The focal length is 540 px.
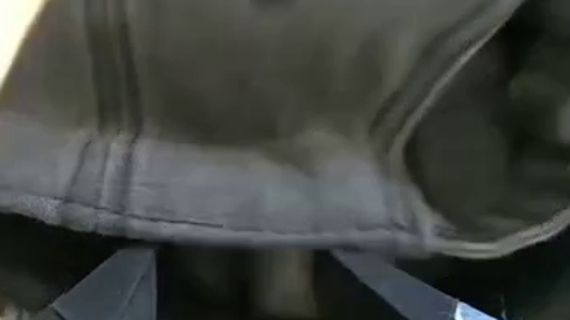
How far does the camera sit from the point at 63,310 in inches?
2.63

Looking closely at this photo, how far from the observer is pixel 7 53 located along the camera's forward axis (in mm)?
149

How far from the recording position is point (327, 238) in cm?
10.8

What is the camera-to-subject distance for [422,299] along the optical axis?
0.081 m

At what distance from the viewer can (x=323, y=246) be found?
10.7cm

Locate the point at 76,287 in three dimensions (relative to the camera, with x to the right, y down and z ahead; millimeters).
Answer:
(-30, 19, 74)

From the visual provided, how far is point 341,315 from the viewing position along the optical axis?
3.70 inches

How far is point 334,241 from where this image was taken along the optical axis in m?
0.108

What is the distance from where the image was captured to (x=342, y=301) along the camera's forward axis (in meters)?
0.093

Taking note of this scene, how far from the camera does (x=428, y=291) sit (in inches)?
3.31
